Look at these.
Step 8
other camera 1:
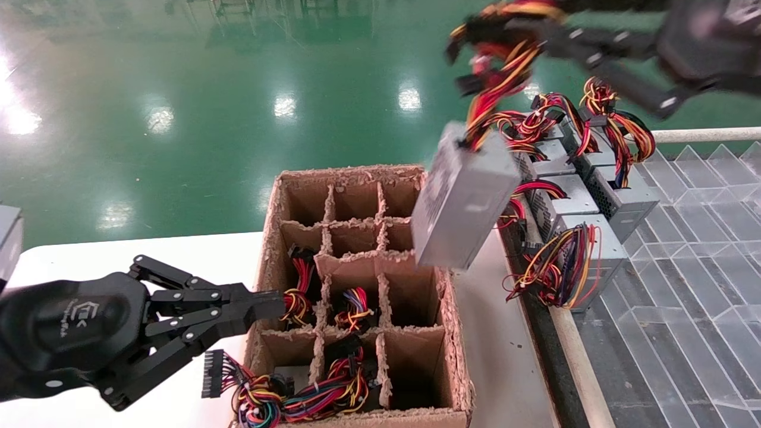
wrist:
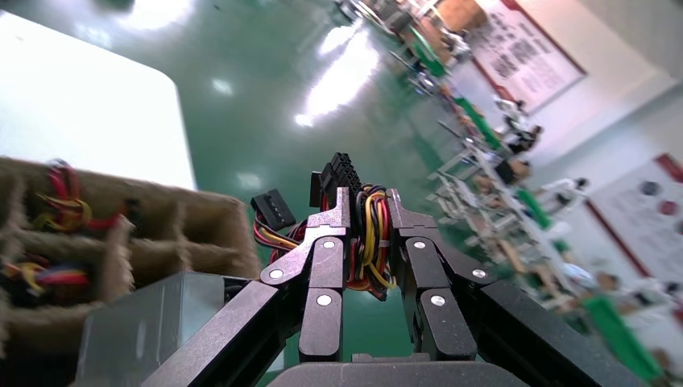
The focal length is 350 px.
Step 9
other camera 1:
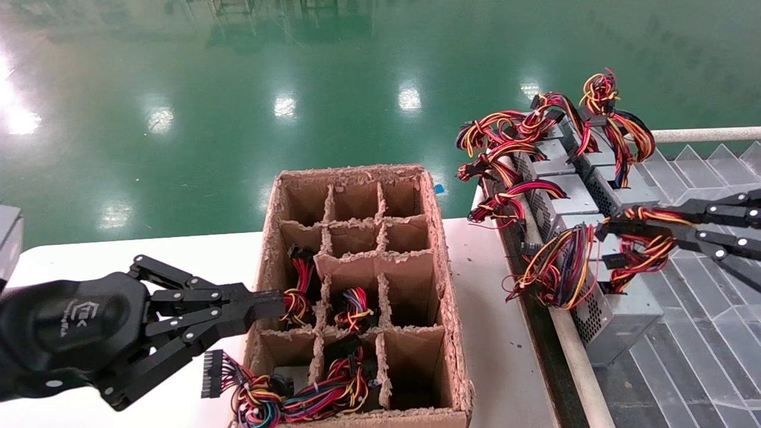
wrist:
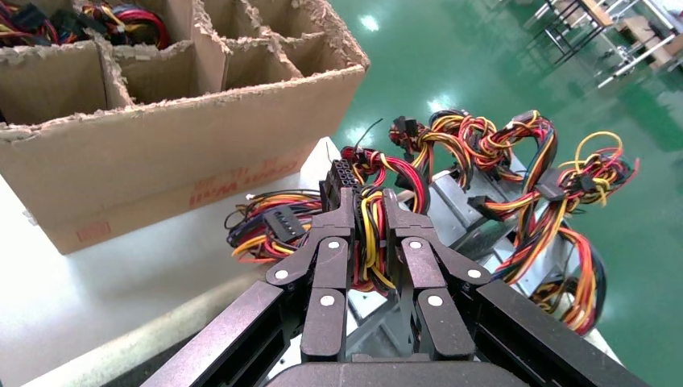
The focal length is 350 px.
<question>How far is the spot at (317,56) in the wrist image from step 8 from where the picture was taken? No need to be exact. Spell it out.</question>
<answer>three hundred ninety-eight centimetres</answer>
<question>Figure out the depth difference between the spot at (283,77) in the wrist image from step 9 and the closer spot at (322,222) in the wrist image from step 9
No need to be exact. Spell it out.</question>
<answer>thirty centimetres</answer>
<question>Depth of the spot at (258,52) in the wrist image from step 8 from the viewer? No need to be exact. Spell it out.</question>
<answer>three hundred ten centimetres</answer>
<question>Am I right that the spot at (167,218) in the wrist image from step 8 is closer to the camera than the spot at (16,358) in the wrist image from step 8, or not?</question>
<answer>no</answer>
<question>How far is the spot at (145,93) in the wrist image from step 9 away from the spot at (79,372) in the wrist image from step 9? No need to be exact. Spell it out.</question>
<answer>twenty-eight centimetres</answer>
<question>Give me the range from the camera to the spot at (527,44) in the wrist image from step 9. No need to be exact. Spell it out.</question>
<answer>two hundred eighty-one centimetres</answer>
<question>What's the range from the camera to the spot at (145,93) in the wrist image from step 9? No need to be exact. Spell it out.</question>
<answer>thirty-nine centimetres</answer>
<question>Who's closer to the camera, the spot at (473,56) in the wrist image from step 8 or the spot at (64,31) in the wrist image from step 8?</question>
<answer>the spot at (64,31) in the wrist image from step 8</answer>
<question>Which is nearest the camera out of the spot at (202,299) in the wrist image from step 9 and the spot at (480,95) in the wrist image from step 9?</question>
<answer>the spot at (202,299) in the wrist image from step 9</answer>
